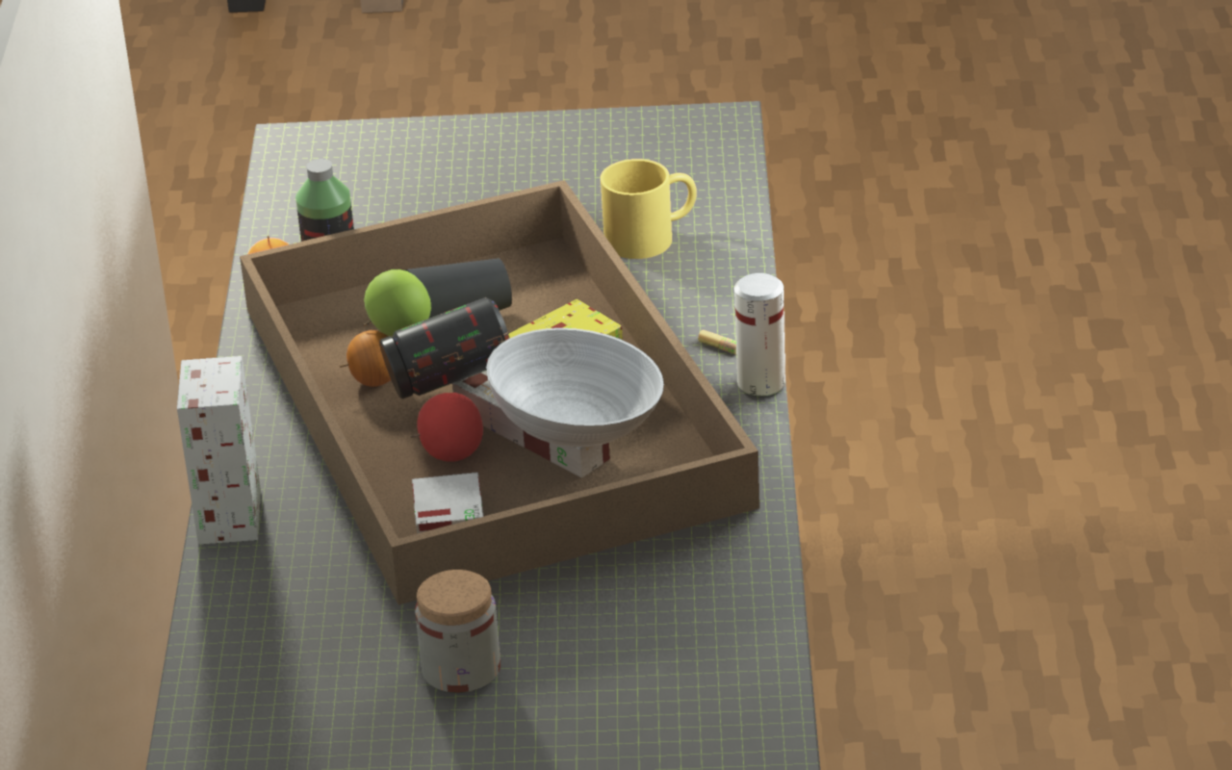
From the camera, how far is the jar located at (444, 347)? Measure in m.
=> ~3.42 meters
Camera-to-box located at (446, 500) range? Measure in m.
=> ~3.33 meters
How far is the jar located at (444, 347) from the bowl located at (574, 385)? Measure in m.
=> ~0.15 meters
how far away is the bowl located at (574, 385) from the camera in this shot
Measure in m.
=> ~3.45 meters
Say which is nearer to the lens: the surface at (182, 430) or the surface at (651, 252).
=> the surface at (182, 430)
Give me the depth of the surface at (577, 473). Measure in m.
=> ~3.40 meters
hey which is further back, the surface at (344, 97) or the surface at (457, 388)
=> the surface at (344, 97)
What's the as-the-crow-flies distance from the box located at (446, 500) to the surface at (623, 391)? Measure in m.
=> ~0.24 meters
